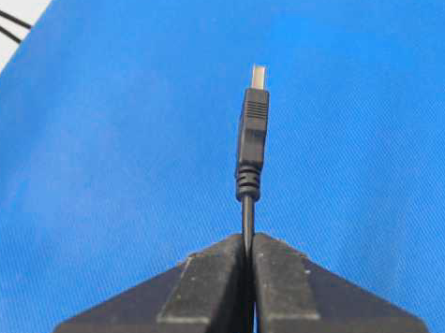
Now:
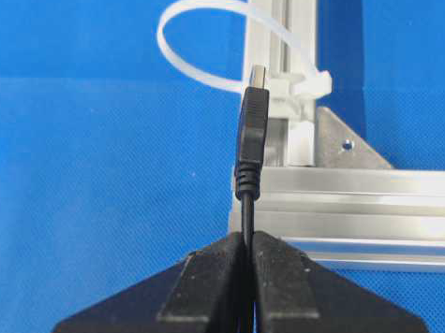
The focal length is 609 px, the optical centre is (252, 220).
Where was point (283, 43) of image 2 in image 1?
out of view
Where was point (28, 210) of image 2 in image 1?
out of view
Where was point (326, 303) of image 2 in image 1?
on the gripper
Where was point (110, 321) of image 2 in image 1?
on the gripper
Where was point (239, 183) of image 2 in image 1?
moved
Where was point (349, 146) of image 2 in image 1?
out of view
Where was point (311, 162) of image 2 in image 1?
out of view
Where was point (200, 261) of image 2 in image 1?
on the gripper
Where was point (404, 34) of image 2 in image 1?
out of view
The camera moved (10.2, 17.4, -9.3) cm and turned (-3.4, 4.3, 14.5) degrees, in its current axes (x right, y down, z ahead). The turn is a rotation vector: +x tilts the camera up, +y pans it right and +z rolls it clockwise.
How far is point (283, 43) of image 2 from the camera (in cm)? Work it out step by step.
In image 1: out of view, so can't triangulate
Depth by eye ~ 25.2 cm
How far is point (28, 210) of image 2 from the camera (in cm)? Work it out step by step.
In image 1: out of view, so can't triangulate
Depth by eye ~ 25.2 cm
